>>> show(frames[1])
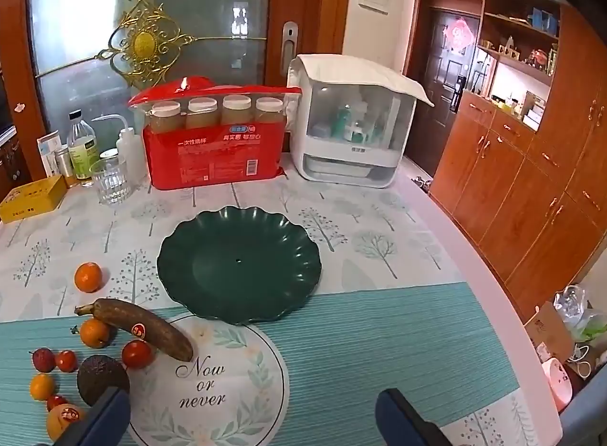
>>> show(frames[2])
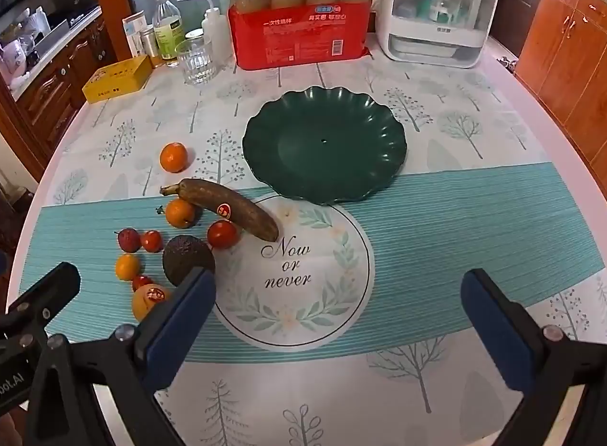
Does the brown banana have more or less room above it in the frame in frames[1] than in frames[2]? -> more
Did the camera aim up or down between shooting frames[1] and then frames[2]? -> down
